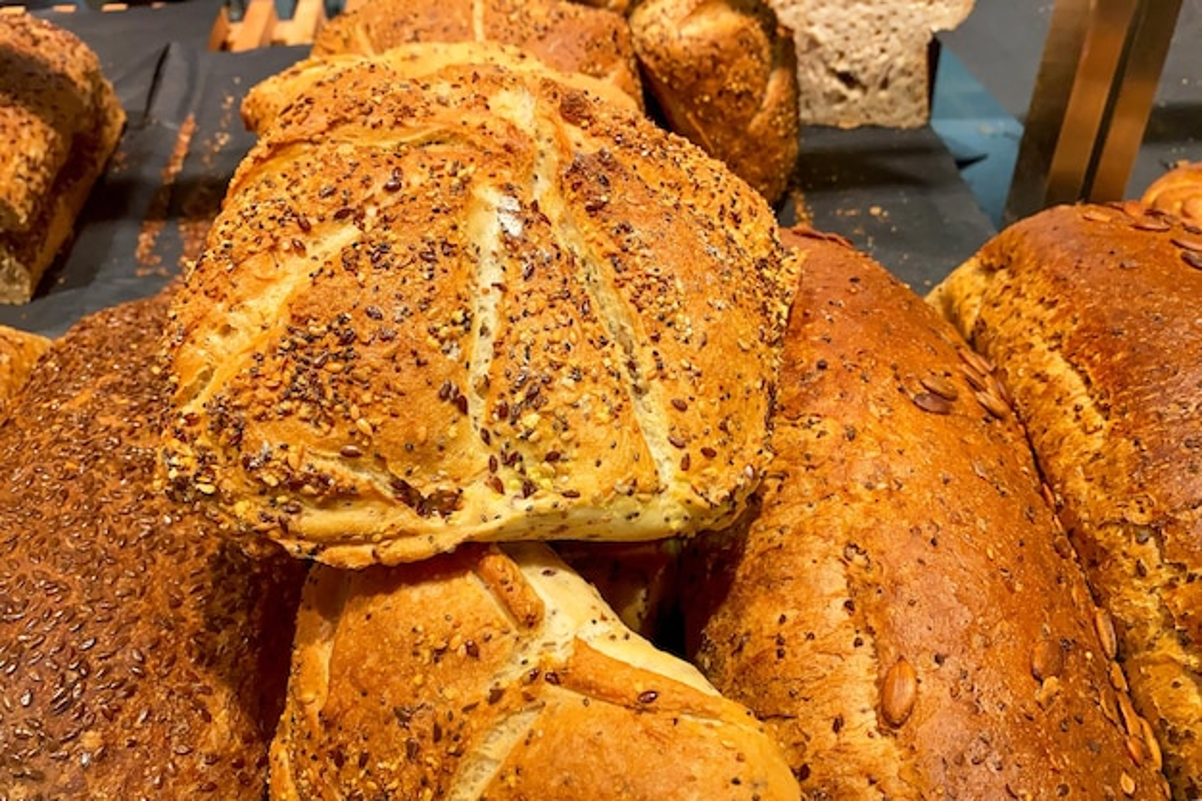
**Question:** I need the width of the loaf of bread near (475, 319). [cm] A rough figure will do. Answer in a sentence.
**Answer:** The real-world width of the loaf of bread near (475, 319) is close to 16 cm.

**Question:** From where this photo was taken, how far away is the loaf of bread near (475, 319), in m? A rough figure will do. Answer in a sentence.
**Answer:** Along the camera's viewing axis, the loaf of bread near (475, 319) is 0.38 m out.

